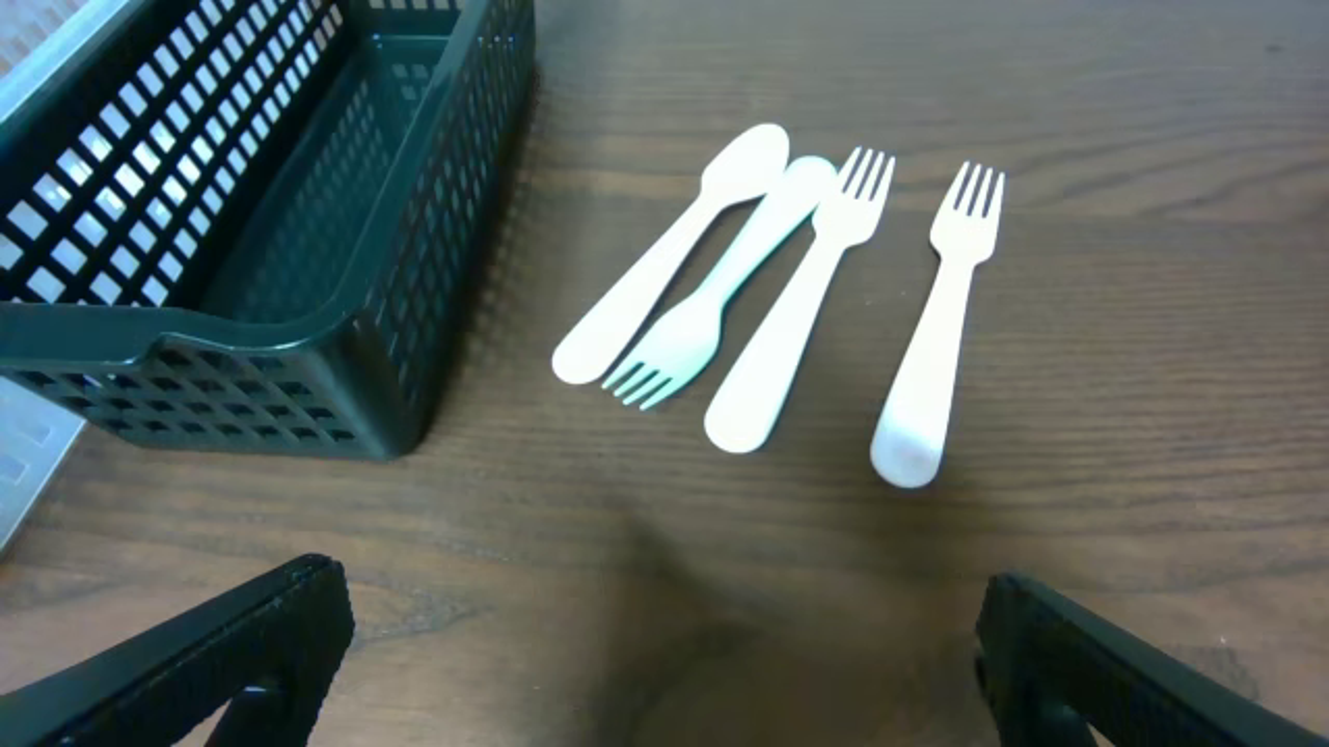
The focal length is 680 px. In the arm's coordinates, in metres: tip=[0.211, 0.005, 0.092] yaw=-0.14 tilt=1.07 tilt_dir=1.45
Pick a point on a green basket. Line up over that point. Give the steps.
Green basket: at (250, 229)
Spot straight below the gripper: (674, 733)
Offset right in the picture ≈ -0.180 m
Offset up in the picture ≈ 0.189 m
Picture right, in the arm's axes = (cos(yaw), sin(yaw)) = (cos(-0.14), sin(-0.14)) = (0.990, -0.140)
Picture up, in the arm's axes = (-sin(yaw), cos(yaw)) = (0.140, 0.990)
Move = offset right × picture right + offset up × picture up = -0.180 × (0.990, -0.140) + 0.189 × (0.140, 0.990) = (-0.152, 0.212) m
Goal = tip + move = (0.211, 0.005) + (-0.152, 0.212) = (0.059, 0.217) m
Distance to move = √((-0.152)² + 0.212²) = 0.261 m
Lined up to begin with (within 0.02 m)? 0.261 ≥ 0.02, so no
